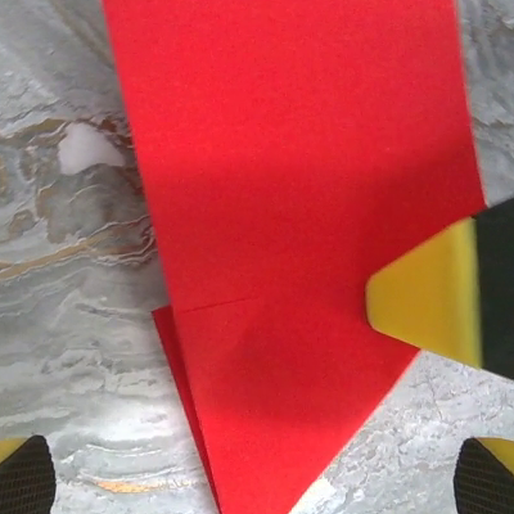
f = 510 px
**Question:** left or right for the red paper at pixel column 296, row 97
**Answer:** Right

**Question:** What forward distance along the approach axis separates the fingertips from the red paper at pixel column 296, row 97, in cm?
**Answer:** 8.3 cm

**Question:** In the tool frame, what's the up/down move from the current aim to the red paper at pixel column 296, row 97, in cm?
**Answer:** 5.6 cm up

